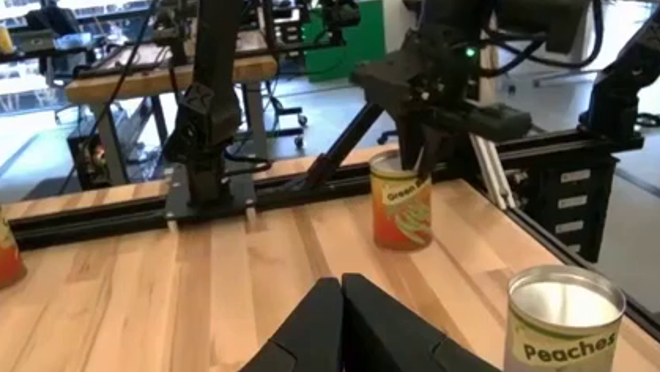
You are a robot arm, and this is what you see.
Along the camera's viewing axis, the spot at pixel (621,221) is 2.395 m out.
The distance between the lens and the spot at pixel (185,60) is 1.901 m.
From where the picture was taken, the spot at pixel (235,114) is about 0.666 m away.
From the lens, the spot at pixel (285,186) is about 0.735 m away.
Between the spot at pixel (185,60) and the spot at pixel (140,297), the distance is 1.526 m.
Measured from the camera, the spot at pixel (140,297) is 0.536 m away.
